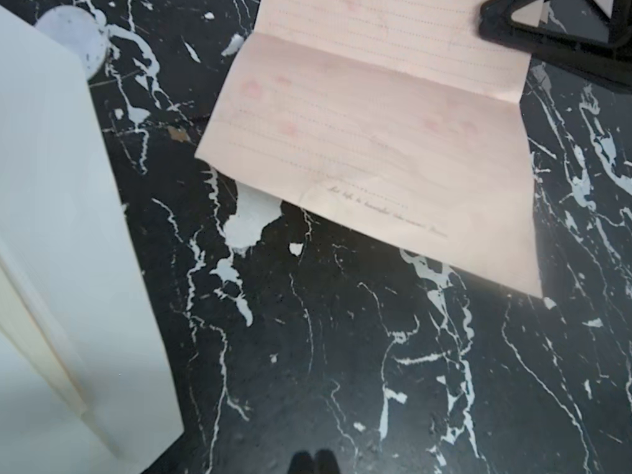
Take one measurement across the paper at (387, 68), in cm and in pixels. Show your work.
Actual span ≈ 13.6 cm
Edge pixels: (239, 53), (523, 82)
Span in pixels = sqrt((523 - 239)^2 + (82 - 53)^2) = 285 px
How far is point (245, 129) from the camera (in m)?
0.175
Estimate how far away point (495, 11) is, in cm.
20.1
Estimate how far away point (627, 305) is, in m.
0.236
